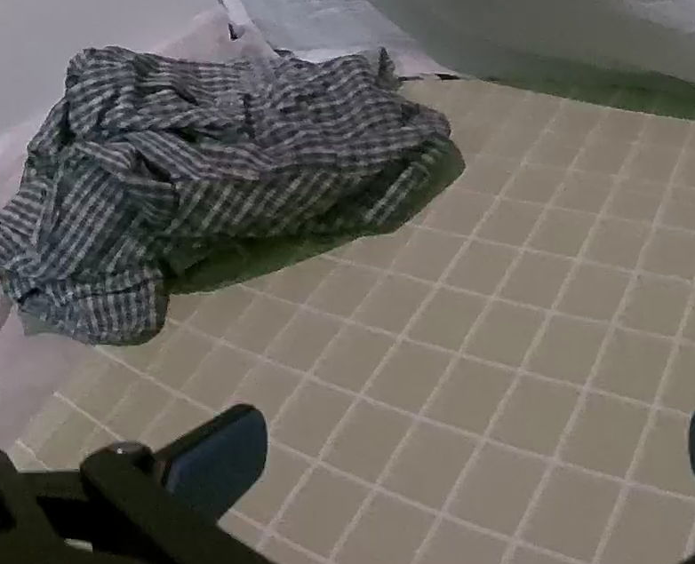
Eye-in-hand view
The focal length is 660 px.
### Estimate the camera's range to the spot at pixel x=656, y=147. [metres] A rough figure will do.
0.45 m, roughly.

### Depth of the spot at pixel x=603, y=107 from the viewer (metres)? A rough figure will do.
Roughly 0.51 m.

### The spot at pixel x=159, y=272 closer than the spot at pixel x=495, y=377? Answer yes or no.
no

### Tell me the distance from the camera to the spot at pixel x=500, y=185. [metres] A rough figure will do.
About 0.47 m from the camera.

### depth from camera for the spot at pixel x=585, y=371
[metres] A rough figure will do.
0.33 m or so.

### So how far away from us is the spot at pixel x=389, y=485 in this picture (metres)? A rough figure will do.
0.32 m.

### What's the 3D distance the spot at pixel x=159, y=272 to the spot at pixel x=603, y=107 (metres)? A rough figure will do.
About 0.38 m.

